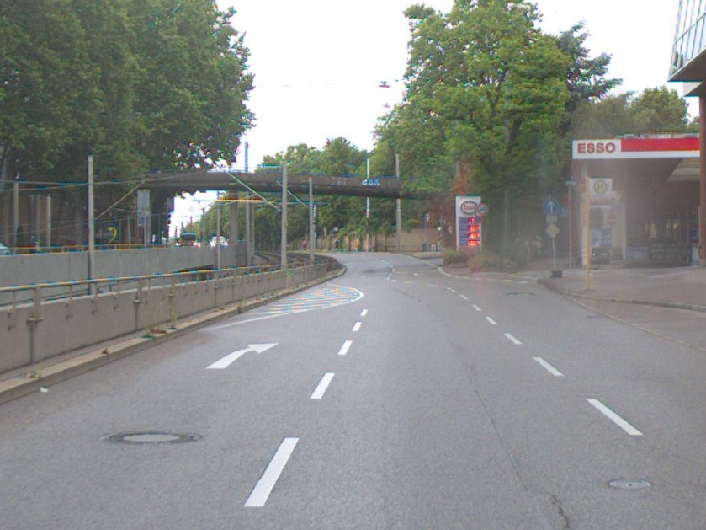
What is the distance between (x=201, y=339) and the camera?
24.0 m

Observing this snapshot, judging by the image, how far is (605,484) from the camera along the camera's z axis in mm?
9132

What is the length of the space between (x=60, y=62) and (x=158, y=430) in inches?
2633

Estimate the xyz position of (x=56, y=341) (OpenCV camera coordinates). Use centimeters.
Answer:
(-381, 94, 1796)

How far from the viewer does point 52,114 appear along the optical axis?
252 ft

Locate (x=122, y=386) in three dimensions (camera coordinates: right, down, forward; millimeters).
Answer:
(-2568, 1297, 15511)

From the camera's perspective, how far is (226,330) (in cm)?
2613

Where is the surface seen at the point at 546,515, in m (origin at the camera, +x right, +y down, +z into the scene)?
(1.15, 1.42, 8.05)

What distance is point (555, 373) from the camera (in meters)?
17.7

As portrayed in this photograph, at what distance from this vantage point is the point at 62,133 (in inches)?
3025

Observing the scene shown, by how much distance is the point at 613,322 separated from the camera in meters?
30.3

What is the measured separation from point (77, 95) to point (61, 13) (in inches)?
182

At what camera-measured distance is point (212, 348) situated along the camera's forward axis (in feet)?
70.5

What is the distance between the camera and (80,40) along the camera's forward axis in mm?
78271
